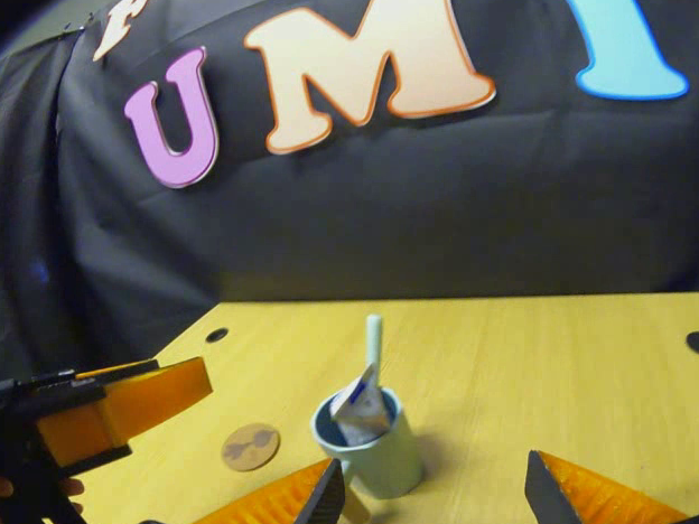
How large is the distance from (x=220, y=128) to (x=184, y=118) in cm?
9.2

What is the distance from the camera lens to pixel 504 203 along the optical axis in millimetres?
478

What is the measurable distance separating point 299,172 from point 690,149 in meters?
0.612

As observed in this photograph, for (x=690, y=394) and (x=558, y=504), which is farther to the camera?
(x=690, y=394)

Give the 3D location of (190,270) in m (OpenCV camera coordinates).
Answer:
(-0.364, 0.010, 0.762)

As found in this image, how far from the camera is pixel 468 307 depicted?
55.4cm

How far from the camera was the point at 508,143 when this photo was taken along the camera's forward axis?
1.436ft

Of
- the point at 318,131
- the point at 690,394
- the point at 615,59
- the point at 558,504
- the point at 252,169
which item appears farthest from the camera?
the point at 252,169

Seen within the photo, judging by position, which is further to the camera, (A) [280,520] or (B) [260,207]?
(B) [260,207]

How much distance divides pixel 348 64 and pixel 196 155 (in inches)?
13.50

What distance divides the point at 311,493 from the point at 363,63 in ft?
1.838

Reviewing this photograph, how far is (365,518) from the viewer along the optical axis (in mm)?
220

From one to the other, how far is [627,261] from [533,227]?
0.543ft

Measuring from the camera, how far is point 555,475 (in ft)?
0.301

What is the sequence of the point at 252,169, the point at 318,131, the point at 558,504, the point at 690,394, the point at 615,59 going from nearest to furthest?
the point at 558,504, the point at 690,394, the point at 615,59, the point at 318,131, the point at 252,169

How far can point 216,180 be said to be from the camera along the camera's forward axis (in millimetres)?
662

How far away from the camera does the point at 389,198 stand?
1.810ft

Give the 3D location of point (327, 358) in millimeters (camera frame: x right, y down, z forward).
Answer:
(-37, 164, 526)

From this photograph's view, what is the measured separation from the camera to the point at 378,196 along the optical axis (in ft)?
1.830

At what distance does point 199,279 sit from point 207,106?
41.9 cm

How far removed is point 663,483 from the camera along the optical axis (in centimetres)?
15.5

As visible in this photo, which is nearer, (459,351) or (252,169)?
(459,351)

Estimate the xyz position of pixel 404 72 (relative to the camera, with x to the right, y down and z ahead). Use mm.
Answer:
(59, -314, 448)
